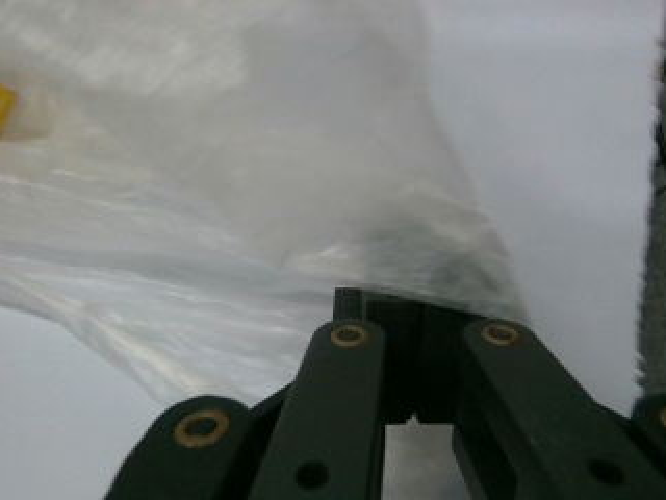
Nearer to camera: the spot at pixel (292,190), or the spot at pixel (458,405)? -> spot at pixel (458,405)
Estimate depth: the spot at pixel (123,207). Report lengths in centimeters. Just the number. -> 16.9
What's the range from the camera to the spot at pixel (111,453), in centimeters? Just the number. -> 15.5
